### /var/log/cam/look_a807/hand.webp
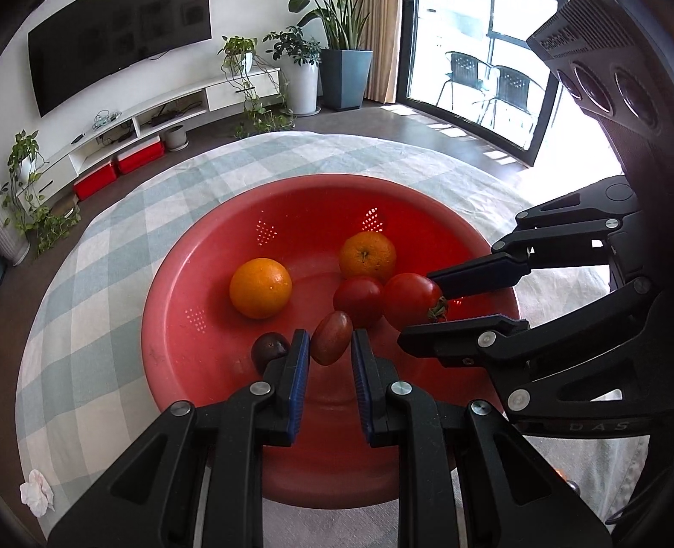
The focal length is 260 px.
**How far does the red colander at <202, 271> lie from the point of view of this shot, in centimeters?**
14.6

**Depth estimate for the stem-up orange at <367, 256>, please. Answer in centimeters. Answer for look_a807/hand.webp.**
16.9

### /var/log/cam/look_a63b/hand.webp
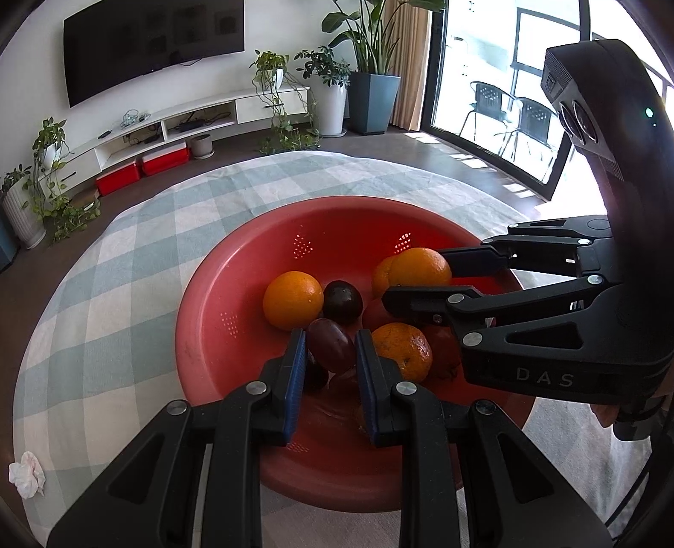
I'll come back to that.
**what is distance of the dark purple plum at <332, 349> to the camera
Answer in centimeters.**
11.4

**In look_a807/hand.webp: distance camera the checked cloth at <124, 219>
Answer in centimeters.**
24.2

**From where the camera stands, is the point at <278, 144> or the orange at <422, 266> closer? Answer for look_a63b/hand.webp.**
orange at <422, 266>

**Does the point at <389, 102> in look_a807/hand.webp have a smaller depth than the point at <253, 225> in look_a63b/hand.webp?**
no

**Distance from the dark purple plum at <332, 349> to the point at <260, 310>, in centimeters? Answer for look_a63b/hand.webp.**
7.2

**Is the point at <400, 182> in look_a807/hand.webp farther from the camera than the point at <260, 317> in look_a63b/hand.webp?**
yes

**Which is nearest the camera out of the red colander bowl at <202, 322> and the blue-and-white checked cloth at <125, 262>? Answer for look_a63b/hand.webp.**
red colander bowl

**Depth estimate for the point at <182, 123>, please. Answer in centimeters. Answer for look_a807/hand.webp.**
152.3

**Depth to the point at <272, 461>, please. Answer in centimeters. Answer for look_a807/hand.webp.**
7.3

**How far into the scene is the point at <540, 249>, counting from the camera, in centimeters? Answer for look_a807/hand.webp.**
9.7

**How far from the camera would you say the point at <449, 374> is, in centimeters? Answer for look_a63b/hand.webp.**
14.0

